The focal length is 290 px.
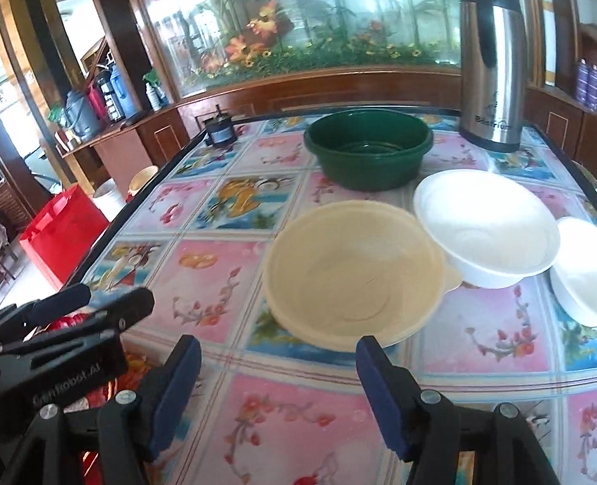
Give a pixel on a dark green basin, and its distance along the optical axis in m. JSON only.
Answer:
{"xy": [368, 144], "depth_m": 0.442}

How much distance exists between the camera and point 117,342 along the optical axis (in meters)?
0.095

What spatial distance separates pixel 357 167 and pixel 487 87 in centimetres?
29.2

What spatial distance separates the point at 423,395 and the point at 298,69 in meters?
1.334

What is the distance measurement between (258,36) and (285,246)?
1226mm

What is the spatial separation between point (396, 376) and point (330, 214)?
195mm

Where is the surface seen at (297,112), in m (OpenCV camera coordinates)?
(0.002, -0.304, 0.625)

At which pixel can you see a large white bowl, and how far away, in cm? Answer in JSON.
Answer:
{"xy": [486, 228], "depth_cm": 27.0}

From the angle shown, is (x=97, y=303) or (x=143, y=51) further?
(x=143, y=51)

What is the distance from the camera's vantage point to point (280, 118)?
2.013 feet

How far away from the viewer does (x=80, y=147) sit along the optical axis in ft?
4.483

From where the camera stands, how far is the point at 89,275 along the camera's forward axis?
35.3cm

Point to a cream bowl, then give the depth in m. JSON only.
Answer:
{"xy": [351, 271], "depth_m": 0.270}

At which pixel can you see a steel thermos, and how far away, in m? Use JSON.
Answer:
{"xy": [489, 74], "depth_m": 0.322}

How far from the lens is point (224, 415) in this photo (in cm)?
18.8

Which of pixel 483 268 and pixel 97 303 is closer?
pixel 483 268

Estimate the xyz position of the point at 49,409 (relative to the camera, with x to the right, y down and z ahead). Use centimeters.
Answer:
(-7.4, 4.9, 5.1)

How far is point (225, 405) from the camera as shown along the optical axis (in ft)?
0.636

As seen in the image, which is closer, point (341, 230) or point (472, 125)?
point (341, 230)

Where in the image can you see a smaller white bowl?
(592, 271)

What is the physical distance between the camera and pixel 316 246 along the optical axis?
0.270m

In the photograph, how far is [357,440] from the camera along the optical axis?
0.526 ft
